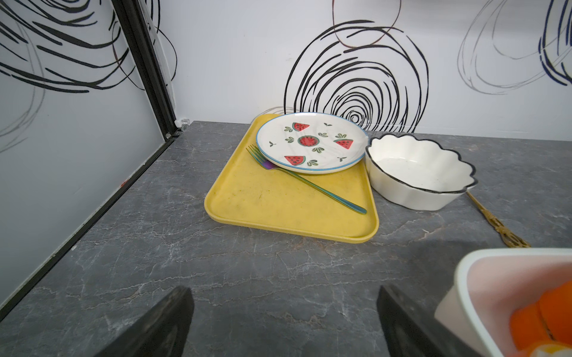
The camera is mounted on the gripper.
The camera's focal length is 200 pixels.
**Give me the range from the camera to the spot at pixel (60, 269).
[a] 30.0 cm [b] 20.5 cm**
b

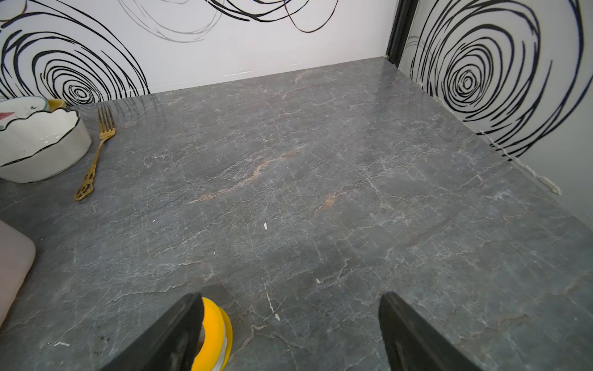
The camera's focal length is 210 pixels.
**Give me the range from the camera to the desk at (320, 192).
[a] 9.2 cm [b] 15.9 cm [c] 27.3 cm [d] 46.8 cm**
c

